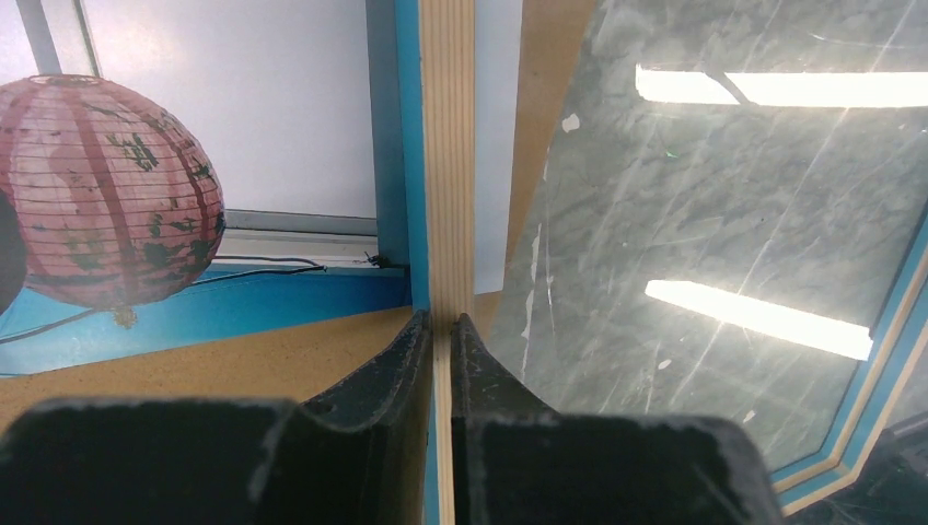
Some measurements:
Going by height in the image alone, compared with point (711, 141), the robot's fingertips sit lower.
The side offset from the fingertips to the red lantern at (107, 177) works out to 8.2cm to the left.
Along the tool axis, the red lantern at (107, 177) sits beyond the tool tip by 0.8cm.
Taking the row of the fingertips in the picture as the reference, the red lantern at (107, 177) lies above it.
